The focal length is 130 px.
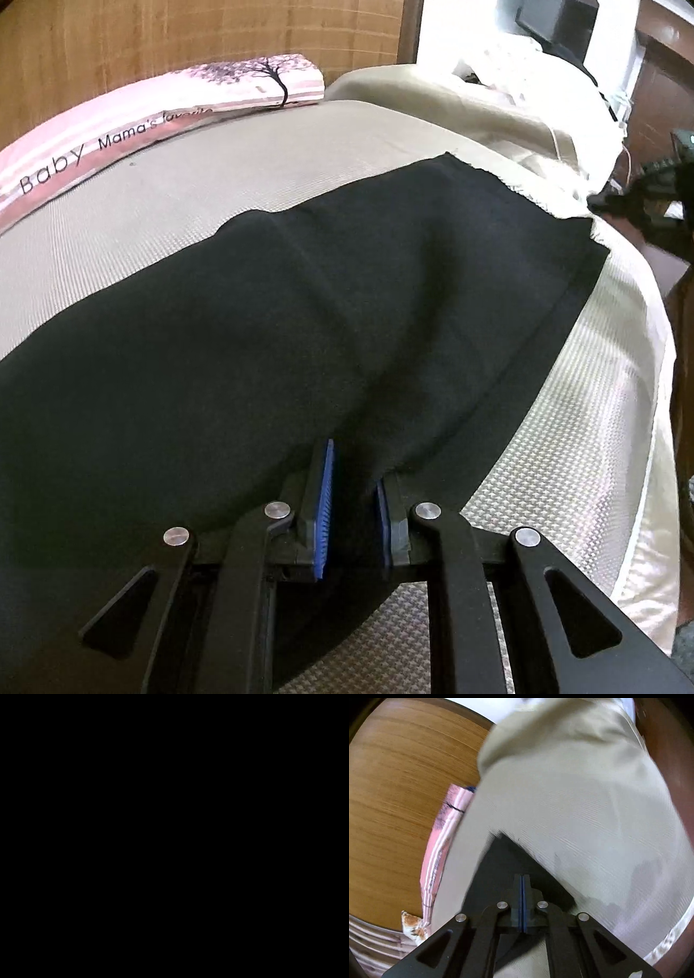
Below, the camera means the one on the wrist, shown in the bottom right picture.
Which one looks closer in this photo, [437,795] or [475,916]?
[475,916]

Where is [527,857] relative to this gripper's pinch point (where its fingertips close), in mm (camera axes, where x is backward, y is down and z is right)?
(-63, -17, 10)

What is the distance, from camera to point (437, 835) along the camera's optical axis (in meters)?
0.490

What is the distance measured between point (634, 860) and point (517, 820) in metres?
0.193

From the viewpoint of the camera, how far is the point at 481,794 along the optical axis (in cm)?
42.7

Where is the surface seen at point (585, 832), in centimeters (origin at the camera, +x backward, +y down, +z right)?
(-13.9, -1.3, 7.5)

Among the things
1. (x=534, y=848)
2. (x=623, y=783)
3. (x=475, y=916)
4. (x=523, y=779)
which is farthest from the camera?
(x=523, y=779)

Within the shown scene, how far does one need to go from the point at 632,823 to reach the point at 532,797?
0.547 feet

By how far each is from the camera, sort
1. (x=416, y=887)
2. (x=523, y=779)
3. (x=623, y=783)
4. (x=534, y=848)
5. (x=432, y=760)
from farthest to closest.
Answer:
1. (x=416, y=887)
2. (x=432, y=760)
3. (x=523, y=779)
4. (x=534, y=848)
5. (x=623, y=783)

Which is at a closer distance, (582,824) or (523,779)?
(582,824)

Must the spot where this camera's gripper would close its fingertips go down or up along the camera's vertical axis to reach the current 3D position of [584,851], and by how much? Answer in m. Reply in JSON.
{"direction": "up", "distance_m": 0.028}

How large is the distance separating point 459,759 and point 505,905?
65.4cm

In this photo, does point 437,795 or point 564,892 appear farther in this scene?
point 437,795

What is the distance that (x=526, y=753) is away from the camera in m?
0.340

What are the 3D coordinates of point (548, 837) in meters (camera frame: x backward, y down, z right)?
(-0.177, -0.009, 0.038)

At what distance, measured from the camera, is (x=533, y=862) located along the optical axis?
7.15 inches

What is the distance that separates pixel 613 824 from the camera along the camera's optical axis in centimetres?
11.6

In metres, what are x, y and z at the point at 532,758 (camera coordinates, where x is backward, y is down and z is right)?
(-0.282, -0.214, 0.031)

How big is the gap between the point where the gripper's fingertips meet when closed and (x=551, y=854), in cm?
5.8

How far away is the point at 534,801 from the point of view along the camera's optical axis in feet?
0.710

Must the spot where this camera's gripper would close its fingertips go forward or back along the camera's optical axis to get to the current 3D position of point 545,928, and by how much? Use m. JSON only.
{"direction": "back", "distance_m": 0.064}

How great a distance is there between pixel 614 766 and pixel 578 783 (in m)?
0.070

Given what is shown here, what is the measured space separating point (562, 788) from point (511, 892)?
0.531 feet

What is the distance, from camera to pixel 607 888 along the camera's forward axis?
105mm

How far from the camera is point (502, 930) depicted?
65 mm

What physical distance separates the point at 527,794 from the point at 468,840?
9.40 inches

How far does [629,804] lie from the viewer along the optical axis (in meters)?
0.105
